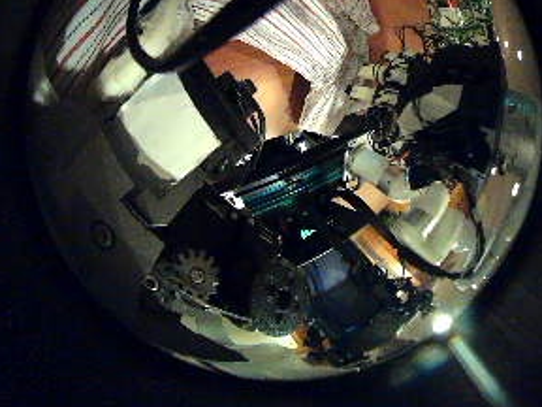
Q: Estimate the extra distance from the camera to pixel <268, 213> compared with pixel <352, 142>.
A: 105 mm.
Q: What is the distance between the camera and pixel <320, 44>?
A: 102 mm.
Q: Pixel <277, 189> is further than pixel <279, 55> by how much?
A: 287 mm.
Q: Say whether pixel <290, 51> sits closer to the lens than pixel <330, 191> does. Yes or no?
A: Yes.
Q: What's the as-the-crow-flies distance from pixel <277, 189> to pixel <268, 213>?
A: 100 mm.
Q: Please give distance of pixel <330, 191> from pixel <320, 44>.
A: 454 mm.
